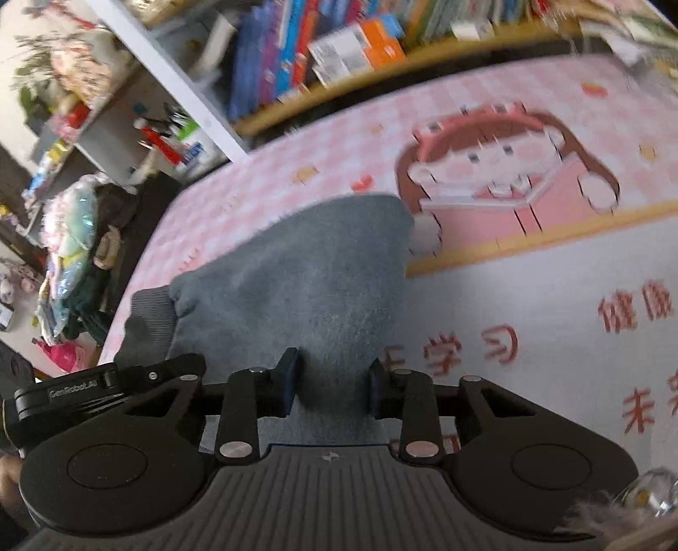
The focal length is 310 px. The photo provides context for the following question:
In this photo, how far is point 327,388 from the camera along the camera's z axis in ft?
0.382

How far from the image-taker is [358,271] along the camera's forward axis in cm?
13.8

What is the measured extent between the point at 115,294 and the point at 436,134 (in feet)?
1.912

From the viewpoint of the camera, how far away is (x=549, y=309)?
16.2cm

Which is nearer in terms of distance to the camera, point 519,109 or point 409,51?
point 519,109

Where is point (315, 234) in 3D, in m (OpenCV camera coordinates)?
(-0.006, -0.025, 0.167)

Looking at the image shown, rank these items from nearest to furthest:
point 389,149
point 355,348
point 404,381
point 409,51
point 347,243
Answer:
point 404,381 < point 355,348 < point 347,243 < point 389,149 < point 409,51

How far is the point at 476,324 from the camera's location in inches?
7.27

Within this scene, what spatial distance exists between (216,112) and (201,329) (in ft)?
1.511

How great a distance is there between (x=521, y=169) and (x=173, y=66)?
53.2cm

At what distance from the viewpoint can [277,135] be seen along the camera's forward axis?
0.570 metres

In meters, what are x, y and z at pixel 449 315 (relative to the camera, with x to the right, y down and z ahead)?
(0.080, 0.022, 0.197)

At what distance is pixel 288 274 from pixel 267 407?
0.284 ft

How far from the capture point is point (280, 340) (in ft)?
0.488

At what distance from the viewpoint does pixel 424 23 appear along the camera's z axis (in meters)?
0.368

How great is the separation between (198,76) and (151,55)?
0.102m

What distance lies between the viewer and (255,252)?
18.7cm

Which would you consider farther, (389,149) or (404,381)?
(389,149)

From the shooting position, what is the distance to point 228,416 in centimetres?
6.8

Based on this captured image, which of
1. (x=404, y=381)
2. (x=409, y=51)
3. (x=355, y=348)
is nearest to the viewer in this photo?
(x=404, y=381)

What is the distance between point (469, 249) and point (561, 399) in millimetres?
126

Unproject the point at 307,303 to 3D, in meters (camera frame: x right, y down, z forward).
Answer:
(-0.009, 0.009, 0.143)

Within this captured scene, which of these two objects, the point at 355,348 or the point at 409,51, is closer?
the point at 355,348
